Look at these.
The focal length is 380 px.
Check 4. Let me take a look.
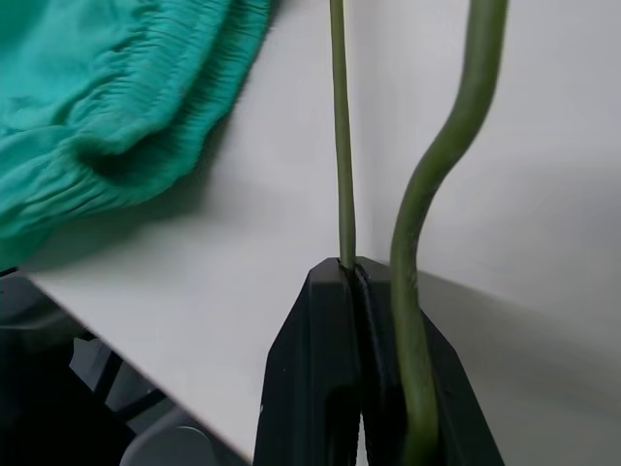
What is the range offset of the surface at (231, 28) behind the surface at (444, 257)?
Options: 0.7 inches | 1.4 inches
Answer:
1.4 inches
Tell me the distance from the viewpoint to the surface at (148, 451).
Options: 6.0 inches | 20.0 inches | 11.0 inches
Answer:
11.0 inches
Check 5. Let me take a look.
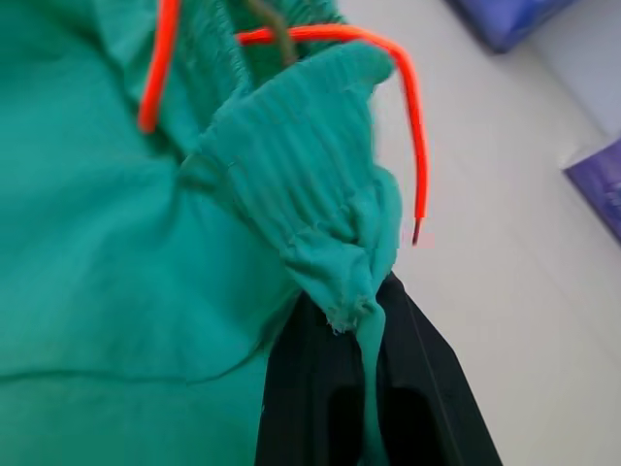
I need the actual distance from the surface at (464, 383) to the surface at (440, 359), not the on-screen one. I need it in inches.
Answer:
0.2 inches
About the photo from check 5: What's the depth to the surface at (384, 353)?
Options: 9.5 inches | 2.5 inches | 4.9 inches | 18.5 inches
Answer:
2.5 inches
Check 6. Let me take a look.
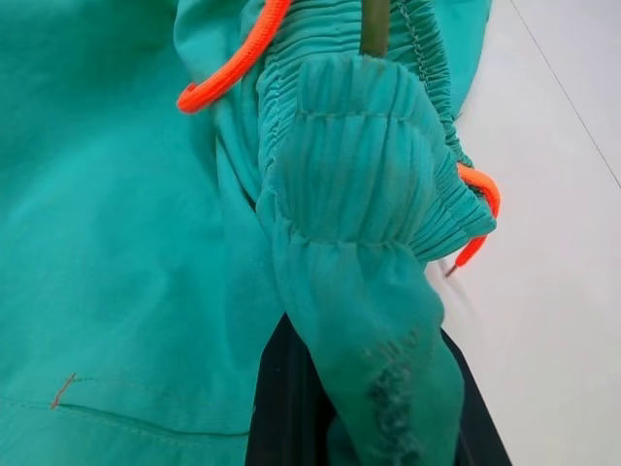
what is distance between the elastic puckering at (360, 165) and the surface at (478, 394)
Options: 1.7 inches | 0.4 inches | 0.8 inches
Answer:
1.7 inches
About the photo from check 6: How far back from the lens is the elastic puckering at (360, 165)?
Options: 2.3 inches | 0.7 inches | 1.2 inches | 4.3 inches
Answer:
2.3 inches
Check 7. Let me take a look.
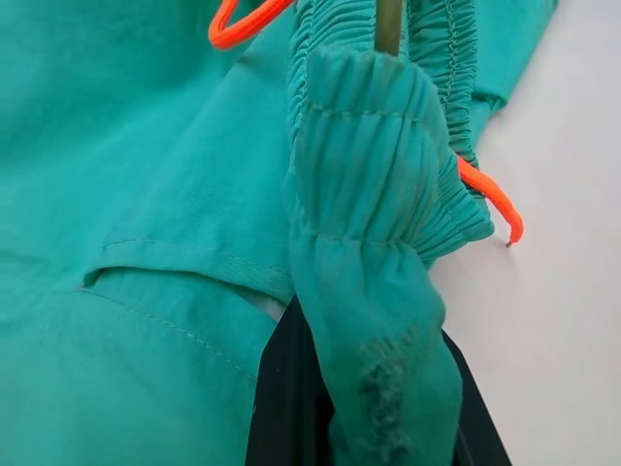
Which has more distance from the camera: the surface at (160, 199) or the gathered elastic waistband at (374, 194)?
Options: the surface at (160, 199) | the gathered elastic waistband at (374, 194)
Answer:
the surface at (160, 199)
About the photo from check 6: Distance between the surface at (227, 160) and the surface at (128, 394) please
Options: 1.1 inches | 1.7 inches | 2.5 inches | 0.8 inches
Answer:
2.5 inches
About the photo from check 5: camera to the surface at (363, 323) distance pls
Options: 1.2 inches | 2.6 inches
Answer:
2.6 inches
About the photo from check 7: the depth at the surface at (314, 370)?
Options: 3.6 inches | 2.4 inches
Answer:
2.4 inches
